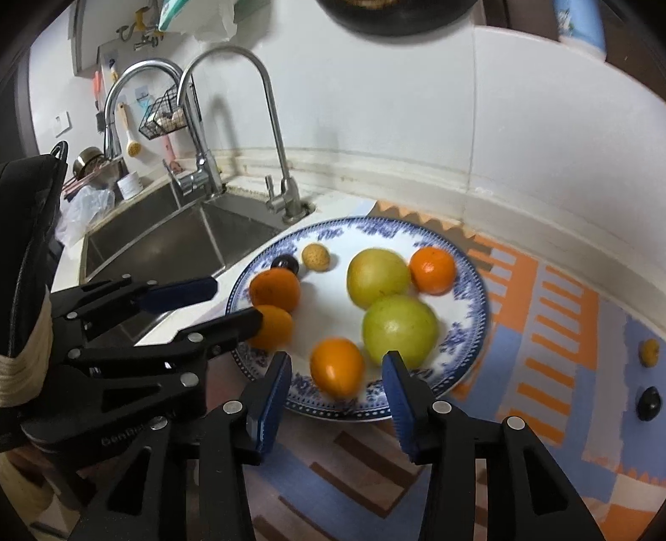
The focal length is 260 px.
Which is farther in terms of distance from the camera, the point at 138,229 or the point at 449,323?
the point at 138,229

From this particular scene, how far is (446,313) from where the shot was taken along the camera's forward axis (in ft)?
0.605

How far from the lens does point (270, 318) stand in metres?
0.164

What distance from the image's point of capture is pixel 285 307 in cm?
19.5

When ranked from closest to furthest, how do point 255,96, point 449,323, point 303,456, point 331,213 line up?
1. point 303,456
2. point 449,323
3. point 331,213
4. point 255,96

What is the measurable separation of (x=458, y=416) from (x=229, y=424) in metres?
0.071

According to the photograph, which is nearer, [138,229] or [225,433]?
[225,433]

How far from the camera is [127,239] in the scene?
0.466 m

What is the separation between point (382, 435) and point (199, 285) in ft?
0.494

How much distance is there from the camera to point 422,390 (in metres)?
0.083

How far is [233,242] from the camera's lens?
1.152 ft

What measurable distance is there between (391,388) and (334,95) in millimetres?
368

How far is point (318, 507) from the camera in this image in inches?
3.86

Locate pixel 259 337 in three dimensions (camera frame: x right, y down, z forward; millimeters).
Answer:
(-48, 43, 161)

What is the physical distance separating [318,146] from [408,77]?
194 mm

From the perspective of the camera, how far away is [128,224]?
1.808 feet

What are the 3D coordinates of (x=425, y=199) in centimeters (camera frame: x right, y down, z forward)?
(11.6, -9.1, 30.8)
